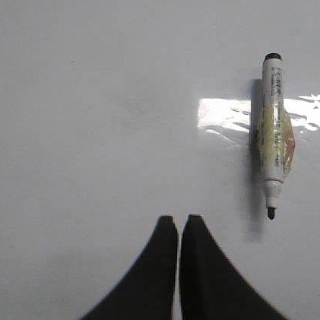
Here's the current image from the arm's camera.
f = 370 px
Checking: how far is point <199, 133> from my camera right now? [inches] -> 11.4in
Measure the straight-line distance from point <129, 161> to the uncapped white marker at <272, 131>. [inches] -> 4.2in
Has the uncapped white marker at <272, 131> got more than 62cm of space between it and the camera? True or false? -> false
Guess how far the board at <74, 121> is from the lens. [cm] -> 29.1cm
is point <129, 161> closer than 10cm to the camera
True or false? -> false
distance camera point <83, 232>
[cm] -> 26.4cm
